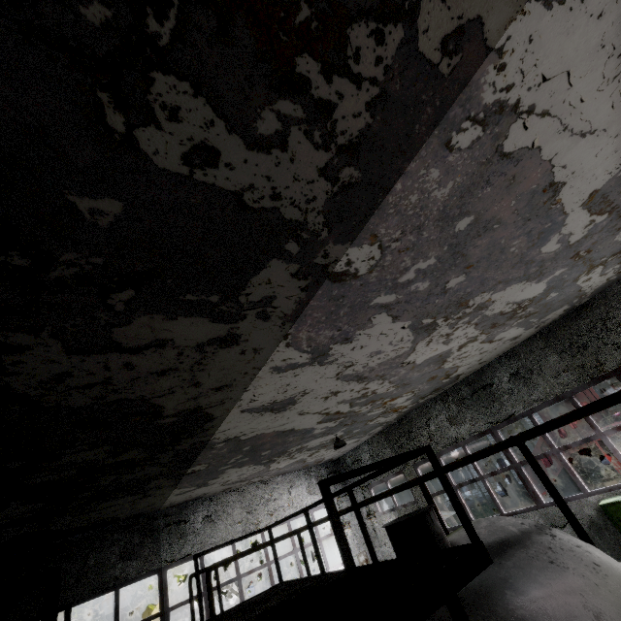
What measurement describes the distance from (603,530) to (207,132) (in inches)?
500

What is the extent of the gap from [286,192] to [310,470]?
1643 centimetres

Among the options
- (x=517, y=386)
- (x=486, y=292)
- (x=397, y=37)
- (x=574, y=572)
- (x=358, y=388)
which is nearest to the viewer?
(x=397, y=37)

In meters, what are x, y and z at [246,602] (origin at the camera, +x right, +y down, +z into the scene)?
(-0.86, 3.96, 4.21)

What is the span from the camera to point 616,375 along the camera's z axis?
27.1ft

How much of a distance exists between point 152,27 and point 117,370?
3.68 meters

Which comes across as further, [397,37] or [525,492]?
[525,492]

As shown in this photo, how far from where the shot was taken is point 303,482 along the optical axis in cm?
1566

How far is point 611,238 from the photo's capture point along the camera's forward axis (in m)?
5.95

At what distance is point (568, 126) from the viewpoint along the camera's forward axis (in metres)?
3.28

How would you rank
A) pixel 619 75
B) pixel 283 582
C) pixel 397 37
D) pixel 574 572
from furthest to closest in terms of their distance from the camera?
pixel 283 582
pixel 574 572
pixel 619 75
pixel 397 37

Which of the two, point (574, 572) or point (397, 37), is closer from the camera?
point (397, 37)

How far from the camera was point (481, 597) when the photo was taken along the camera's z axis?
297 centimetres

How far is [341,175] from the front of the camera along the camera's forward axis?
9.26 feet

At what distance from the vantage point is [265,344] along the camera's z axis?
188 inches

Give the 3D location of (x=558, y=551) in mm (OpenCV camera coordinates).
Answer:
(2879, 2800, 3605)

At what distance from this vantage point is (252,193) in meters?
2.67

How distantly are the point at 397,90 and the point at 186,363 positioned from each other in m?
4.03

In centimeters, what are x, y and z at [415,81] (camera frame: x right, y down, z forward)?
(81, -176, 238)

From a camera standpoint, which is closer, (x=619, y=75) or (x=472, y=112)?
(x=472, y=112)

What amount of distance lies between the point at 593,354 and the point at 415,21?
33.5 feet

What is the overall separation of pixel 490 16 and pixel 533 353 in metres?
10.2

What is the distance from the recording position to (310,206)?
2982 mm
